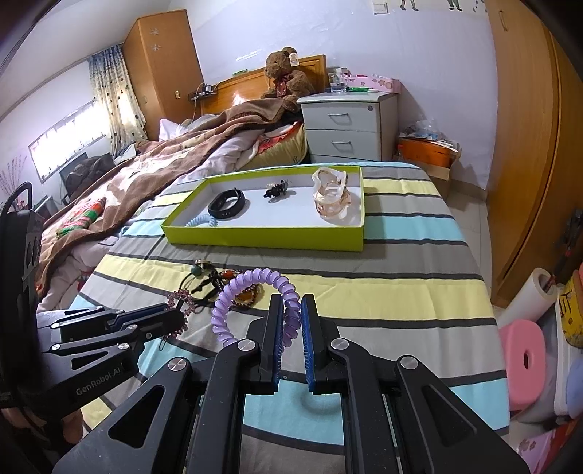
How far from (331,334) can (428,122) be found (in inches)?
53.72

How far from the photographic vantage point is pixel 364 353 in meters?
0.072

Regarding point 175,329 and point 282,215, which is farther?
point 282,215

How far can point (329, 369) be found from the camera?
0.224ft

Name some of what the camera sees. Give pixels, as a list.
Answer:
- purple coil tie [255,288]

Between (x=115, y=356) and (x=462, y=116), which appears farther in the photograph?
(x=462, y=116)

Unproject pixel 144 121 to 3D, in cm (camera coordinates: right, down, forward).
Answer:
(-176.2, -149.2, 199.3)

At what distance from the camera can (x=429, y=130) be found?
95.2 centimetres

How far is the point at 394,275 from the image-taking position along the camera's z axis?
20.0 cm

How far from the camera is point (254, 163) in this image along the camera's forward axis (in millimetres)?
923

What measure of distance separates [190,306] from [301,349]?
121 mm

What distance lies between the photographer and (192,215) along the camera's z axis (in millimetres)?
359

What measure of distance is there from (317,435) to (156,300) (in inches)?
8.87

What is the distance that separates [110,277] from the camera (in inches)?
11.12

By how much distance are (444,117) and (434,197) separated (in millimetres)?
1122

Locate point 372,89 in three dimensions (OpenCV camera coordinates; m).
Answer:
(0.440, -0.828, 0.925)

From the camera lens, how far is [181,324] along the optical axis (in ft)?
0.529

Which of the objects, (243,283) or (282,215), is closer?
(243,283)
